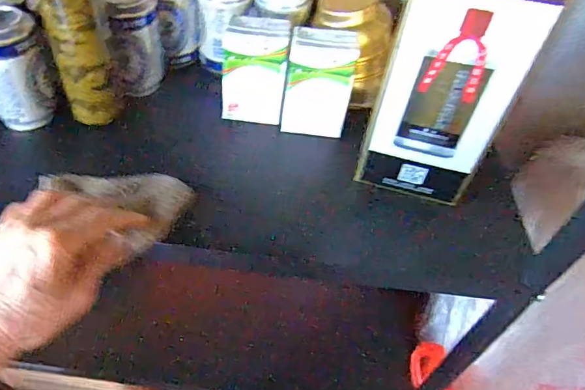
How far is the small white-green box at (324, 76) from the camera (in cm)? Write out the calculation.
Edge pixels: (328, 28), (313, 136)
Physical size: about 11.6 cm
Size in pixels = sqrt((328 - 313)^2 + (136 - 28)^2) = 109 px
Focal length: about 460 px
Distance from the camera = focal length * physical size / size in pixels = 460 * 11.6 / 109 = 49.0 cm
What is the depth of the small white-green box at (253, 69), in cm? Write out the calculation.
Edge pixels: (260, 16), (245, 122)
Physical size: about 11.8 cm
Size in pixels = sqrt((260 - 245)^2 + (122 - 16)^2) = 107 px
Distance from the camera = focal length * physical size / size in pixels = 460 * 11.8 / 107 = 50.7 cm
